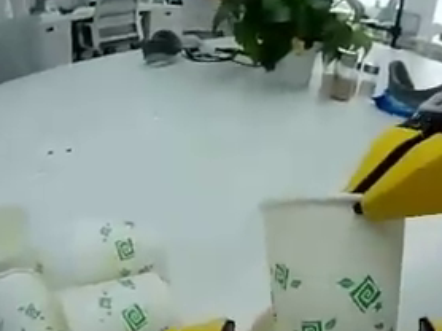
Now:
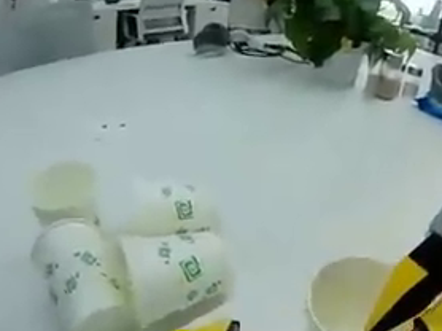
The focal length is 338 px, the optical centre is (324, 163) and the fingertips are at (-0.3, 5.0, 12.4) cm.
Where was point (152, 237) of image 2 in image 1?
[93, 285]
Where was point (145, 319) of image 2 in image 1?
out of view
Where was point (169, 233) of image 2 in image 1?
[111, 277]
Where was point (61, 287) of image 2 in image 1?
out of view
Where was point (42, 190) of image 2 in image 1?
out of view
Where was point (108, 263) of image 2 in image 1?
[53, 315]
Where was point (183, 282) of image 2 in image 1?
out of view
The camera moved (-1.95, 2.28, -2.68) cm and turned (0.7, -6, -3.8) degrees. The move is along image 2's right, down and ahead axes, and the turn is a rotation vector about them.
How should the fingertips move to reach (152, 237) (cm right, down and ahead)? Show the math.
In image 1: (93, 285)
Lens distortion: too large to triangulate
Depth ≈ 23.3 cm
Right of the camera ≈ -13.3 cm
Down from the camera ≈ 5.7 cm
From the fingertips = (right, down, depth) − fingertips = (-13.3, 5.7, 23.3) − (-0.3, 5.0, 12.4) = (-13.0, 0.7, 10.9) cm
Between the fingers? no
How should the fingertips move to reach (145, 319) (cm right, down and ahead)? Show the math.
In image 1: out of view, so can't triangulate
Depth ≈ 20.1 cm
Right of the camera ≈ -13.0 cm
Down from the camera ≈ 11.3 cm
From the fingertips = (right, down, depth) − fingertips = (-13.0, 11.3, 20.1) − (-0.3, 5.0, 12.4) = (-12.7, 6.3, 7.7) cm
Between the fingers? no
